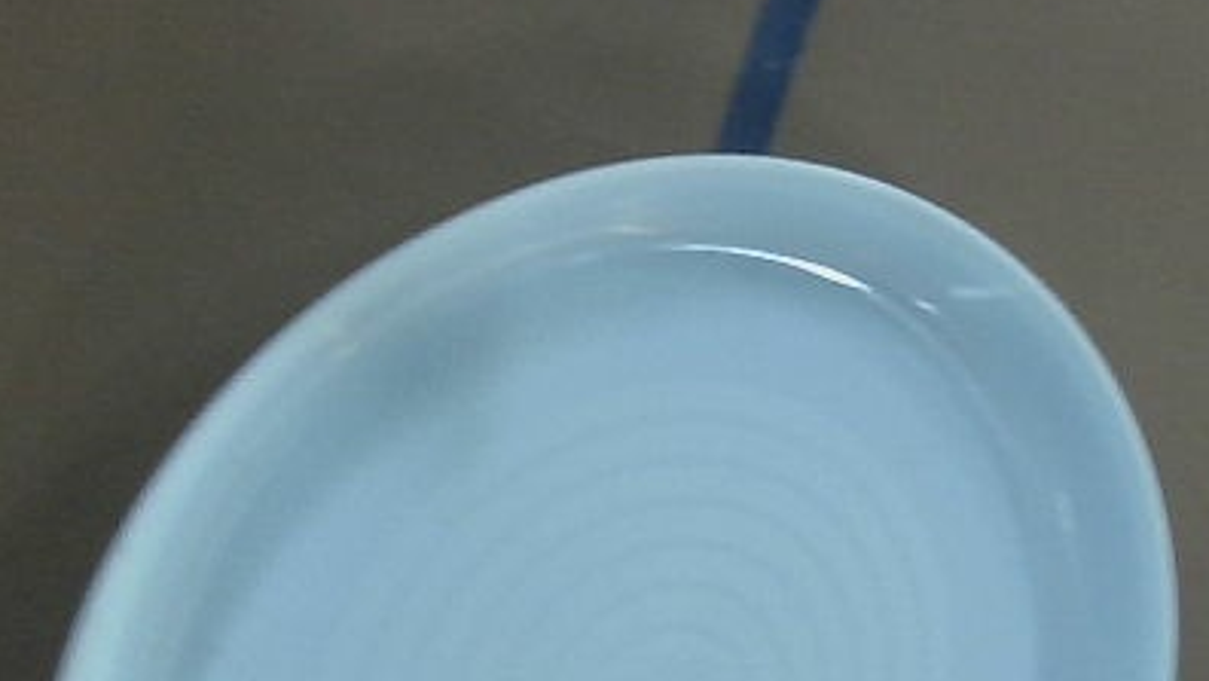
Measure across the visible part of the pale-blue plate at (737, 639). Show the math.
Actual size ~ 18.6 cm
Edge pixels: (71, 639), (1173, 639)
Apparent size = 1173 - 71 = 1102 px
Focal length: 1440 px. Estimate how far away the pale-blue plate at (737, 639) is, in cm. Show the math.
Depth = focal length * actual size / apparent size = 1440 * 18.6 / 1102 = 24.3 cm
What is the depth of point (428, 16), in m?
0.22
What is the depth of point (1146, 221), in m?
0.29
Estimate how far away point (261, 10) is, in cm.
20.9
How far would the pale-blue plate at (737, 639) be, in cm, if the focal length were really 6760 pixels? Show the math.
Depth = focal length * actual size / apparent size = 6760 * 18.6 / 1102 = 114.1 cm
